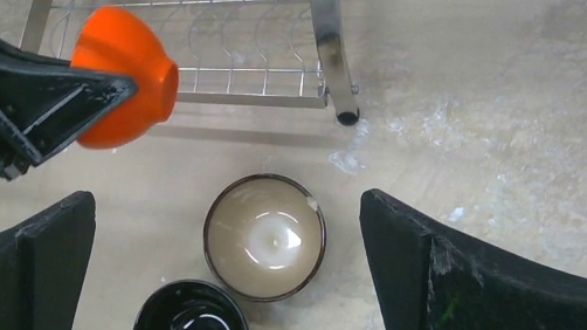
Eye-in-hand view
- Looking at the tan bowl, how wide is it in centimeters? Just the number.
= 11.0
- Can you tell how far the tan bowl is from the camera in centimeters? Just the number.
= 45.6
